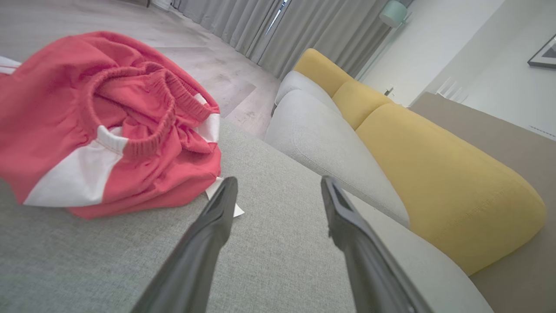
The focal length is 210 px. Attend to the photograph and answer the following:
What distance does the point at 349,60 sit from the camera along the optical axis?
129.27 inches

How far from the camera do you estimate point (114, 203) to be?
0.152 metres

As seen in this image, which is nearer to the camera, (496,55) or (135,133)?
(135,133)

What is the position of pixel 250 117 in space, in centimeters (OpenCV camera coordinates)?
(-19.9, -35.0, 153.4)

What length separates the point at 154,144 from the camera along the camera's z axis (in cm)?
15.6

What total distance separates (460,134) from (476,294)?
1.048 meters

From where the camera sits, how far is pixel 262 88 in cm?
235.3

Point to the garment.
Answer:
(99, 121)

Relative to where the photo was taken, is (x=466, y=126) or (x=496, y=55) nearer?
(x=466, y=126)

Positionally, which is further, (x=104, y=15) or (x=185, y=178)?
(x=104, y=15)

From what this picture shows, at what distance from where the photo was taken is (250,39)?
3207mm

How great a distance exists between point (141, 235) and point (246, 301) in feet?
0.339

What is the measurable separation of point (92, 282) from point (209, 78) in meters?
1.739

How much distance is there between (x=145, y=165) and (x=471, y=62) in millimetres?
2253

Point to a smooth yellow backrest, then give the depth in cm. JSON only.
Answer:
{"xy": [434, 174], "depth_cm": 84.9}

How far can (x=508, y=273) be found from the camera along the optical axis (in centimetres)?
71.5

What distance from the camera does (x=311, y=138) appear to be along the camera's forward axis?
0.744 m

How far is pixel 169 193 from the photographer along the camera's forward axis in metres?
0.190

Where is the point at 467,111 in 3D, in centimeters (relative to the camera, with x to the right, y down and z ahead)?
(114.9, -33.1, 124.7)
